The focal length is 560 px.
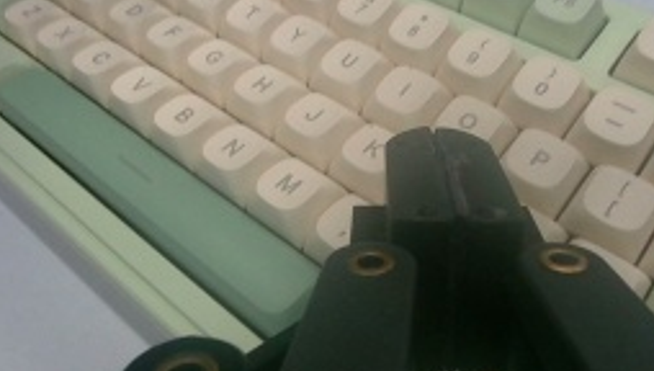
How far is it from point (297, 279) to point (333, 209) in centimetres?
1.6

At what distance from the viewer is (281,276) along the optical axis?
0.380 feet

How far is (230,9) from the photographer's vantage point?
0.548 ft

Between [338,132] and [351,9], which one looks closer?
[338,132]

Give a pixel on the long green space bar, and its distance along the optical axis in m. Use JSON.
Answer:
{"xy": [150, 202], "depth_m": 0.133}

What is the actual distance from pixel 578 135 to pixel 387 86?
0.05m

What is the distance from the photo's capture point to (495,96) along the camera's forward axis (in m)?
0.13

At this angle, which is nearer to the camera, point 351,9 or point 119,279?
point 119,279

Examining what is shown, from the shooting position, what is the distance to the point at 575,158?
0.380 ft

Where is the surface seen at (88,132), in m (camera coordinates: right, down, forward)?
(-0.060, -0.014, 0.151)

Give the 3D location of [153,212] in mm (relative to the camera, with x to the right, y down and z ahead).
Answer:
(-39, 6, 131)

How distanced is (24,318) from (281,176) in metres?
0.08

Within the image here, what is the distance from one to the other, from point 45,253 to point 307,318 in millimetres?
124

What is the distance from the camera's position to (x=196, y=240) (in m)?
0.12

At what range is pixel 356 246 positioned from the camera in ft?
0.26

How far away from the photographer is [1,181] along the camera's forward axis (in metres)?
0.18

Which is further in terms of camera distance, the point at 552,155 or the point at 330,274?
the point at 552,155

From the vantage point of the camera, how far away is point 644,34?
12.8cm
